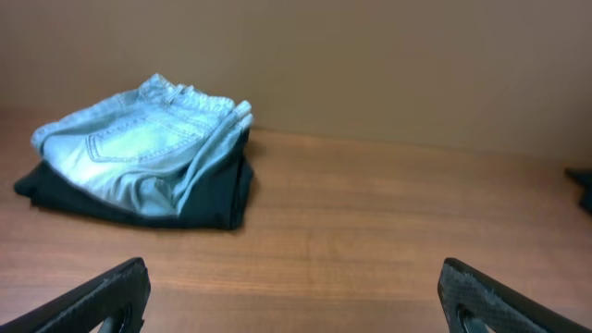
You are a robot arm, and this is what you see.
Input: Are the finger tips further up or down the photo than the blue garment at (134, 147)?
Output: down
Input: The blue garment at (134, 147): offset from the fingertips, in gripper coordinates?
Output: 9.1 inches to the left, then 3.5 inches down, then 12.7 inches forward
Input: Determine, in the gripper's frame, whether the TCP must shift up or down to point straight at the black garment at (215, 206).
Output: down
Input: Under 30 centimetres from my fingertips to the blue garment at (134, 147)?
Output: nope
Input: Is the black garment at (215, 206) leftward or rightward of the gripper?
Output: left
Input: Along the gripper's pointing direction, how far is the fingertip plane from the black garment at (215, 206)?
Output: 10.1 inches
